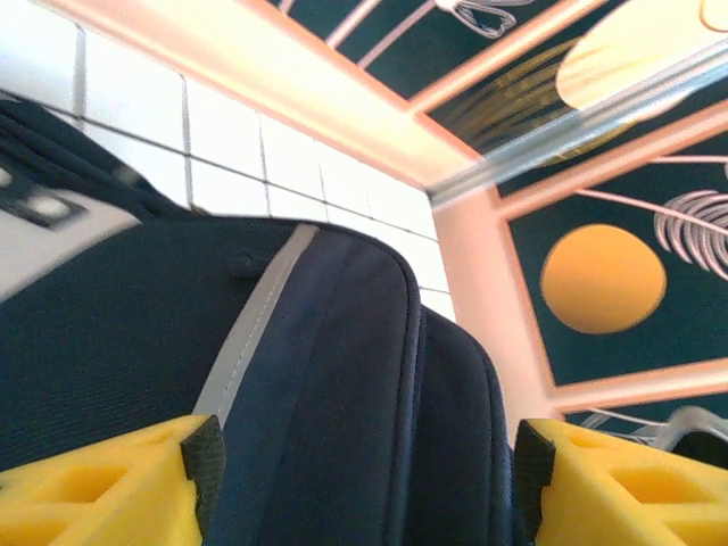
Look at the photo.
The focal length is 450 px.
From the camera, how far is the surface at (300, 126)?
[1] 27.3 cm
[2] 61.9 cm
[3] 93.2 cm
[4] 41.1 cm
2
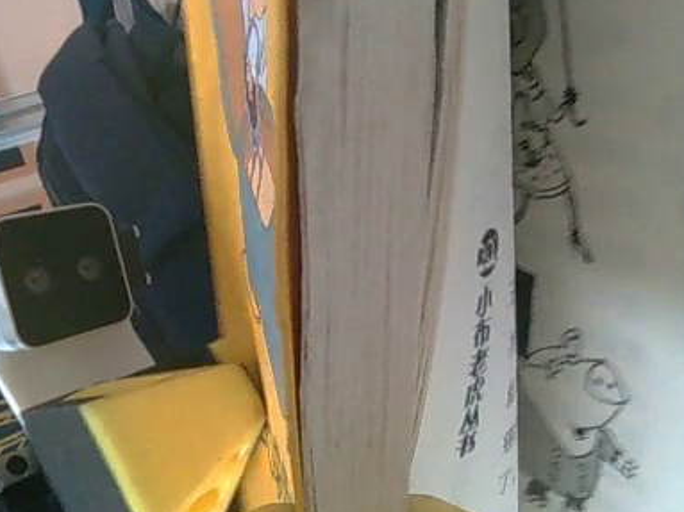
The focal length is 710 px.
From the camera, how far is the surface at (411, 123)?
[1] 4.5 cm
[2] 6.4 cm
2
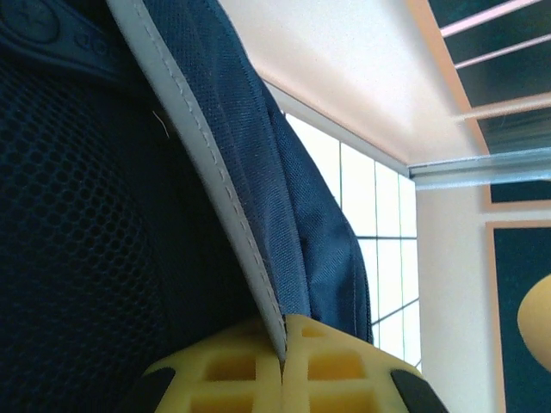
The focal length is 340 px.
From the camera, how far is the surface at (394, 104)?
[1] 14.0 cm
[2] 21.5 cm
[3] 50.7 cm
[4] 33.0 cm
4
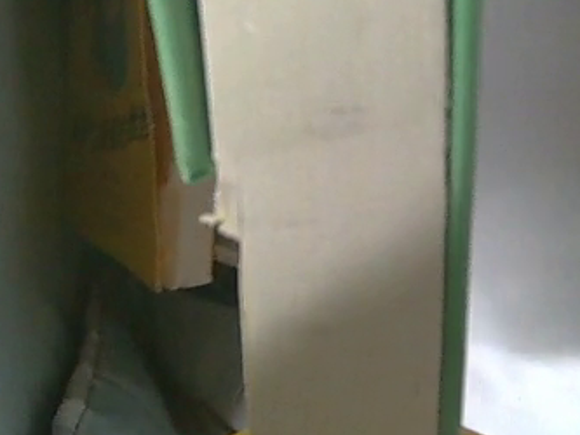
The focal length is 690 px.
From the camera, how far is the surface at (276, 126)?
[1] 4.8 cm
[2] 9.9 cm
1
